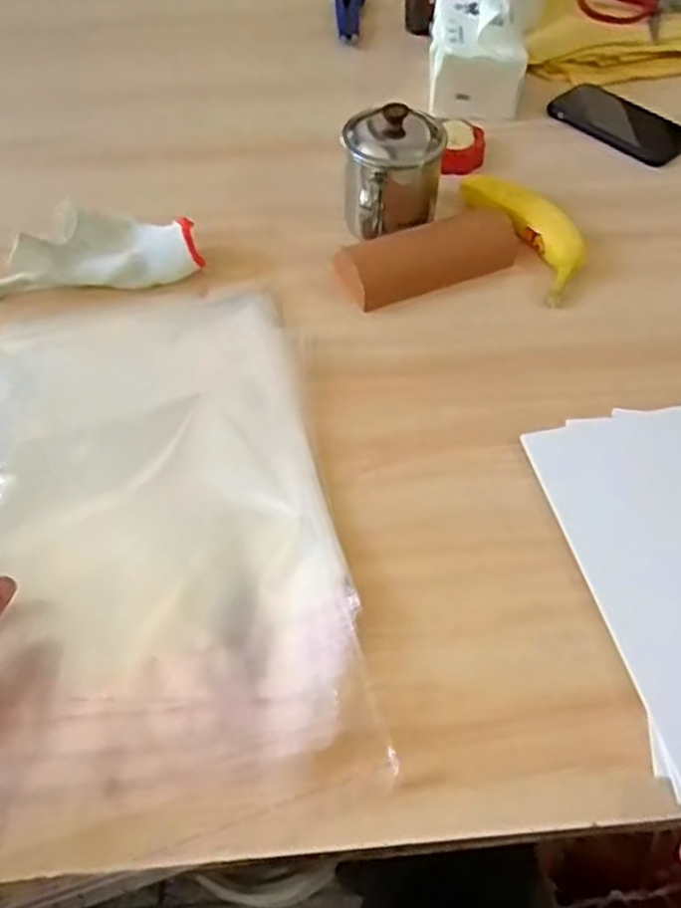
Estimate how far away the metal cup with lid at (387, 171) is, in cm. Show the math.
Edges: (391, 102), (390, 234)
Physical span: about 11.9 cm
Apparent span = sqrt((391 - 390)^2 + (234 - 102)^2) = 132 px
Focal length: about 710 px
Depth = focal length * physical span / apparent span = 710 * 11.9 / 132 = 64.0 cm
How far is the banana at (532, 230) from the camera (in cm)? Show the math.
Edges: (464, 177), (563, 295)
Physical span: about 14.2 cm
Apparent span = sqrt((563 - 464)^2 + (295 - 177)^2) = 154 px
Depth = focal length * physical span / apparent span = 710 * 14.2 / 154 = 65.5 cm
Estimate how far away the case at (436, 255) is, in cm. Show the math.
Edges: (340, 284), (514, 228)
Physical span: about 16.3 cm
Apparent span = sqrt((514 - 340)^2 + (284 - 228)^2) = 183 px
Depth = focal length * physical span / apparent span = 710 * 16.3 / 183 = 63.2 cm
